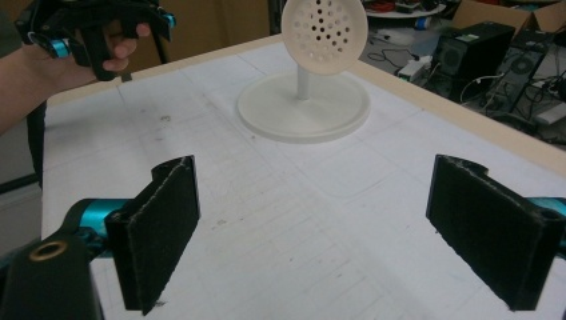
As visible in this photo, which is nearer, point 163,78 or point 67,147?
point 67,147

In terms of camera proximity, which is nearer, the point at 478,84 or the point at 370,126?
the point at 370,126

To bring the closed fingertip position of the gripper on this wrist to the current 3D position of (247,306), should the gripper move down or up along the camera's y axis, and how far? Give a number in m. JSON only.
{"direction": "down", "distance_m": 0.104}

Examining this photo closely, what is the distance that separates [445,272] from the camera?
0.795 feet

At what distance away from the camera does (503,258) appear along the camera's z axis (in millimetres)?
68

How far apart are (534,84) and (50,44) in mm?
2119

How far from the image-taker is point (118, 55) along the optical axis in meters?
0.36

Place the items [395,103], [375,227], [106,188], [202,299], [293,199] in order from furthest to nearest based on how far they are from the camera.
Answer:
[395,103]
[106,188]
[293,199]
[375,227]
[202,299]

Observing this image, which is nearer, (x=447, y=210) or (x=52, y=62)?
(x=447, y=210)

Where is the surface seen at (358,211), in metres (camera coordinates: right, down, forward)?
(0.078, 0.052, 0.294)

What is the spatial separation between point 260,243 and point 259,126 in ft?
0.61

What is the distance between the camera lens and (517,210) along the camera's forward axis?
0.211 feet

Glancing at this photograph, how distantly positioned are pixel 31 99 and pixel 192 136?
216 mm

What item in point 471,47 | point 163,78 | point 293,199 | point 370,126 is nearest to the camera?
point 293,199

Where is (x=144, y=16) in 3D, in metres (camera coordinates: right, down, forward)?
(-0.163, -0.172, 0.343)

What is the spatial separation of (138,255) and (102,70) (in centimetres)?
38.2

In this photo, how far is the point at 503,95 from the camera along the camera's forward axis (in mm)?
1457

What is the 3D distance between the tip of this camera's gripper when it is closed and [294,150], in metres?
0.27

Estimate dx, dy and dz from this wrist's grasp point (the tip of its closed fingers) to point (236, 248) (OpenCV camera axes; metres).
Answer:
(-0.050, 0.073, 0.153)

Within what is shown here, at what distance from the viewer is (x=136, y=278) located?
6.6 cm

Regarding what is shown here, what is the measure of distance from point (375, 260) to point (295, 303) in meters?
0.08

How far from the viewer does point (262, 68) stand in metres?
0.58

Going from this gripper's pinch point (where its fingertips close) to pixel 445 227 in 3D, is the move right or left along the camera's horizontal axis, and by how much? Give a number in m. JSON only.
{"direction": "right", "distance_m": 0.042}

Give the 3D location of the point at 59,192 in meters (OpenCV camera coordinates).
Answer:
(-0.266, 0.038, 0.344)

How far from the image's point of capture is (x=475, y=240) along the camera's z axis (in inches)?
3.06

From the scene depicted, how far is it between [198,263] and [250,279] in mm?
51

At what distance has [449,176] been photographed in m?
0.09
